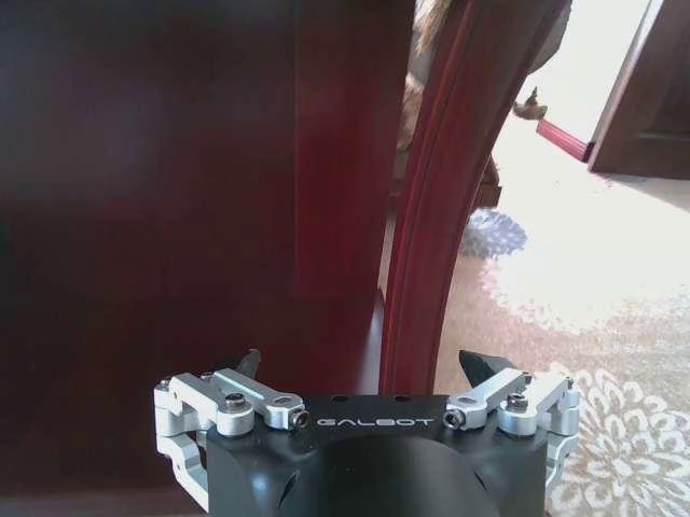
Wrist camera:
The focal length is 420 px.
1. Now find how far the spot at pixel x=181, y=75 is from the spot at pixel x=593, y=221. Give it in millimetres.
approximately 1419 millimetres
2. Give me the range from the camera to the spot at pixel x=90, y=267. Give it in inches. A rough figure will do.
approximately 34 inches
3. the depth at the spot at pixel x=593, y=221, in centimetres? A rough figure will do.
approximately 149 centimetres
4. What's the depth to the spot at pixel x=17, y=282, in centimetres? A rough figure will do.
approximately 87 centimetres
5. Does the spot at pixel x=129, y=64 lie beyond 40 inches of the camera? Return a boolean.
false
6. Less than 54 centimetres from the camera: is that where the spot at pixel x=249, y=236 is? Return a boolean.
false
